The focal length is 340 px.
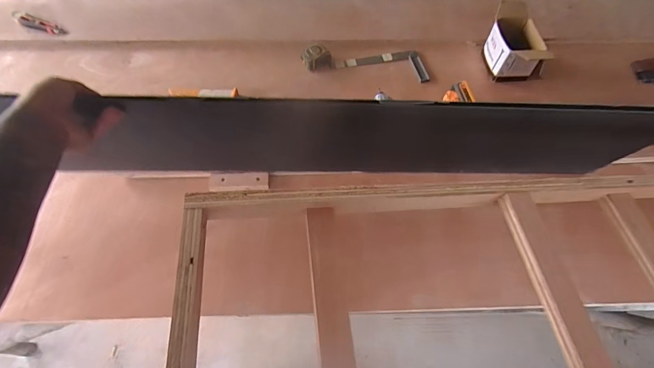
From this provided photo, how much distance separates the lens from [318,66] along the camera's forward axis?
0.932 m

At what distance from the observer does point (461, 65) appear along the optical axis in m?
0.954

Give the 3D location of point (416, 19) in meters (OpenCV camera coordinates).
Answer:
(0.281, -0.518, 1.082)

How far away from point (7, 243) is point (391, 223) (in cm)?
55.3

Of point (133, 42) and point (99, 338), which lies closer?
point (133, 42)

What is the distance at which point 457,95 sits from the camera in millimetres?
808

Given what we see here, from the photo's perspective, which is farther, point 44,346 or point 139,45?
point 44,346

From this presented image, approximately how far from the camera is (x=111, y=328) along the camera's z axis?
1347 millimetres

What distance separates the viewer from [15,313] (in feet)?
2.053

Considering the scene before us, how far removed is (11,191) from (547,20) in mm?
1307

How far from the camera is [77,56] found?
0.972m

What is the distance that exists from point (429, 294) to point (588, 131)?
1.347 feet

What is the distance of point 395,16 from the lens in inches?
42.52

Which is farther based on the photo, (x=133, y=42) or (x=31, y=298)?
(x=133, y=42)

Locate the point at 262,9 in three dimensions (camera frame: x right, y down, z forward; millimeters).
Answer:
(-192, -524, 1032)

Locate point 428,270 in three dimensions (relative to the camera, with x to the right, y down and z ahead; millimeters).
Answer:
(193, 165, 654)

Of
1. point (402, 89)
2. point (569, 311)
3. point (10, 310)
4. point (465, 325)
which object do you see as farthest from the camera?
point (465, 325)

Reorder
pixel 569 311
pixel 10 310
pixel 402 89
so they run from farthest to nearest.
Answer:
1. pixel 402 89
2. pixel 10 310
3. pixel 569 311

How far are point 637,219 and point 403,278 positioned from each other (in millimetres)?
363

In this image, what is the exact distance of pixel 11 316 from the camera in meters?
0.624

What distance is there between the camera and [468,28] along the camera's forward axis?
1.057m

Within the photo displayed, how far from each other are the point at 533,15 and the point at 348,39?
1.930 ft

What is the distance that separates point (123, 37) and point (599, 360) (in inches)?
48.22
